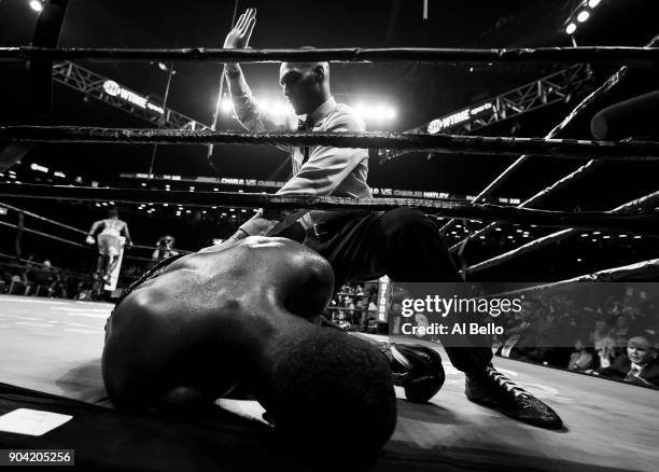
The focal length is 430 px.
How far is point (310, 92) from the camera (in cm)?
156.8
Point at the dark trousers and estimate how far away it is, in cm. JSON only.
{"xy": [397, 260], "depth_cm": 128.1}
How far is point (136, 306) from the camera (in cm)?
75.9
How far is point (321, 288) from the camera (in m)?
0.814
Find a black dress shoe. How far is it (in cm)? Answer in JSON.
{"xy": [509, 399], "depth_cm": 119.4}
